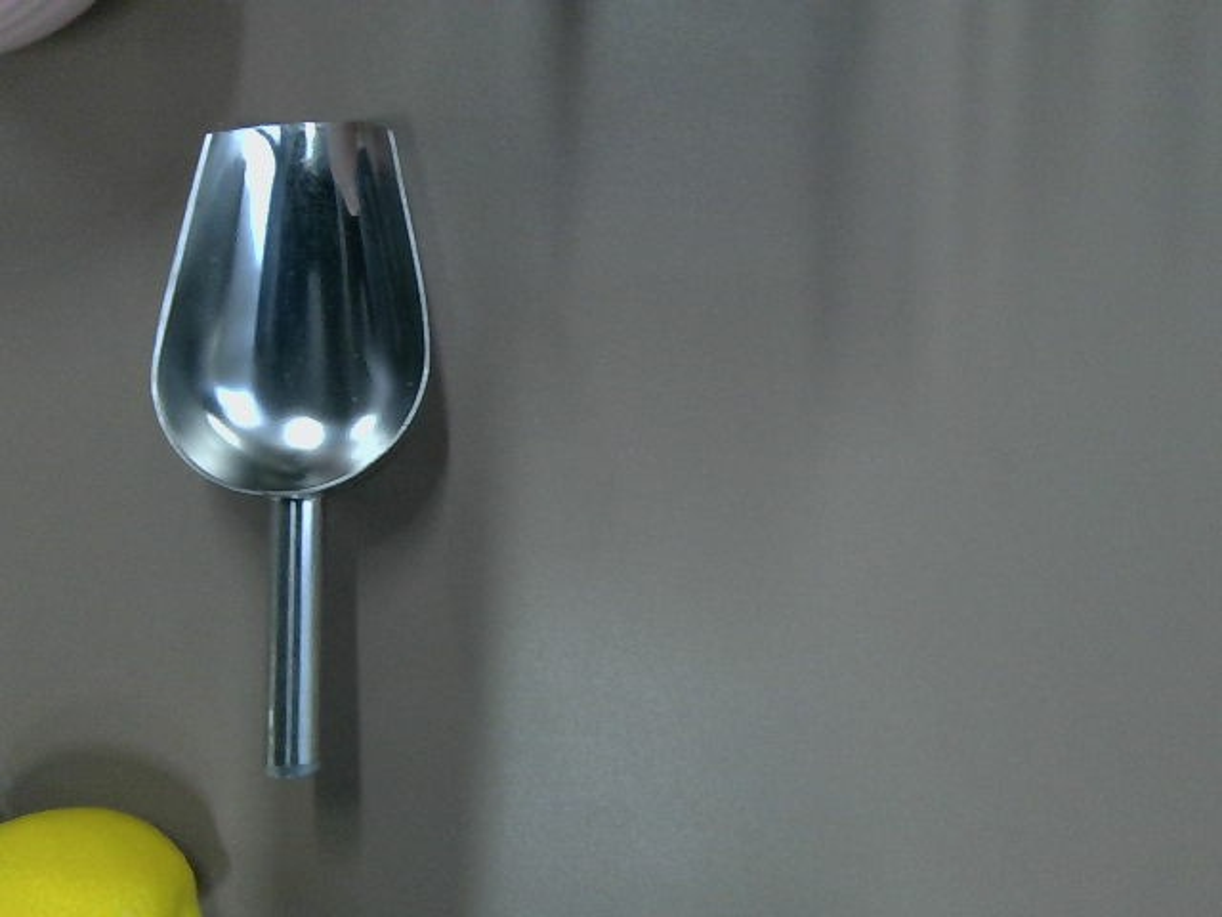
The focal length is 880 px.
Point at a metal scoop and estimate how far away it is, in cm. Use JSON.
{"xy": [291, 354], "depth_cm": 31.7}
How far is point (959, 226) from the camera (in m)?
0.34
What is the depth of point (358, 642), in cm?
35.4
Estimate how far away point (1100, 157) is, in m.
0.34
